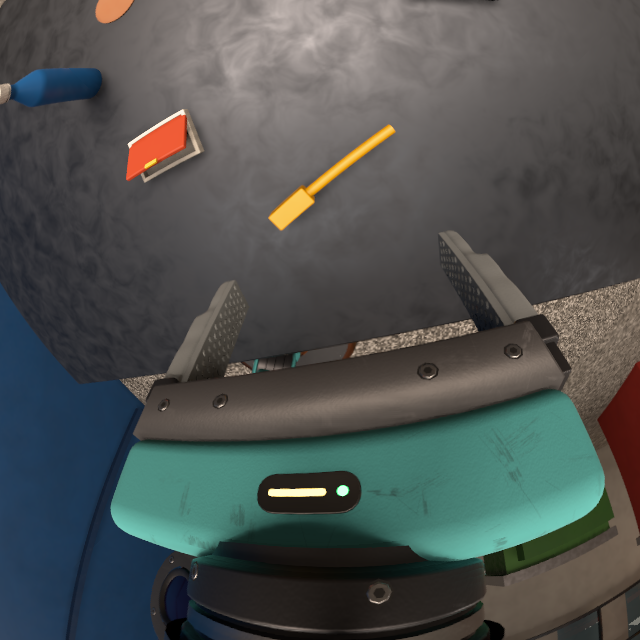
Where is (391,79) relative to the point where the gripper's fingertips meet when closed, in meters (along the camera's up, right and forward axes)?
(0.315, 0.093, 0.148)

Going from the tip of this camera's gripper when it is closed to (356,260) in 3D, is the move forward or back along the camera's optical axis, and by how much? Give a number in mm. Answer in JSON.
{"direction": "forward", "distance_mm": 343}

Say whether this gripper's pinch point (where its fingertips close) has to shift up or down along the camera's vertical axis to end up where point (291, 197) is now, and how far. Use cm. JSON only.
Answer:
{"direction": "up", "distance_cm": 15.3}

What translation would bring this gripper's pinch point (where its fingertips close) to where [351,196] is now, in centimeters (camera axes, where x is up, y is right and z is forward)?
(16.8, 4.1, 27.1)

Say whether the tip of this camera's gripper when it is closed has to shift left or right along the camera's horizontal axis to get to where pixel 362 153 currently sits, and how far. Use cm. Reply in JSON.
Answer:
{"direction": "right", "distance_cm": 5.2}

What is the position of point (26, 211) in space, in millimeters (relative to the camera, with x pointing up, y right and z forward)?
(265, -718, 400)

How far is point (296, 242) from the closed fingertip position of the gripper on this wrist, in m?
0.346

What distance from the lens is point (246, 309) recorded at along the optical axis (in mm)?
162

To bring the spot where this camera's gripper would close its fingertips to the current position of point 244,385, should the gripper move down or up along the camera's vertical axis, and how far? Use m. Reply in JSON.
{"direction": "down", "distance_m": 0.043}

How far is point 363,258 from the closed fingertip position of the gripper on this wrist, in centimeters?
35.6

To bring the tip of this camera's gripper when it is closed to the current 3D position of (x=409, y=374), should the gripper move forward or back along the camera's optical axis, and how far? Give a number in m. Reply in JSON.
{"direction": "back", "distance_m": 0.091}

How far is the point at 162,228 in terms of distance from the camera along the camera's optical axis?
0.458 meters

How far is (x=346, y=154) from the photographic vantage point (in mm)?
379

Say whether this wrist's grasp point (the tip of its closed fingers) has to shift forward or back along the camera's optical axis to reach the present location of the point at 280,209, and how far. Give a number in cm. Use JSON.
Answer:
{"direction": "forward", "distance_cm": 25.3}

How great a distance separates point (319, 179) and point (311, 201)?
0.036 meters

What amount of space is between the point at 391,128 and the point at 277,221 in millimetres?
220

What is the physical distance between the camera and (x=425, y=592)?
25mm

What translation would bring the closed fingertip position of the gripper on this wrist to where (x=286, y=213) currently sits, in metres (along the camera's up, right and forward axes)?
(0.133, -0.059, 0.257)

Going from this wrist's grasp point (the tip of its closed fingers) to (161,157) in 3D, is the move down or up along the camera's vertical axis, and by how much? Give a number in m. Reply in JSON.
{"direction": "up", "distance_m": 0.208}
